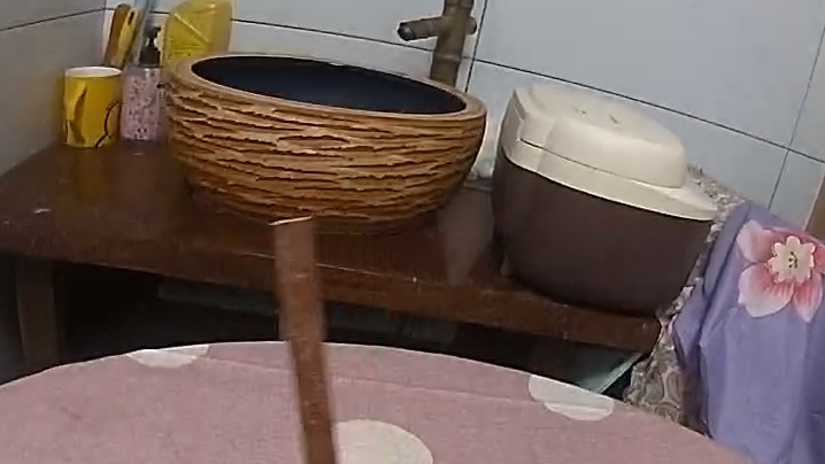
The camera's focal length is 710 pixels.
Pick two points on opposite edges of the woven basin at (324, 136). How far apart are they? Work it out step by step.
True span: about 34.9 cm
Opposite edges: (166, 124), (473, 163)
Span in the image = sqrt((473 - 166)^2 + (163 - 124)^2) = 309 px
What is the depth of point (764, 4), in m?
0.989
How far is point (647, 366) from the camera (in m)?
0.757
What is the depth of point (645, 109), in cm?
108.7
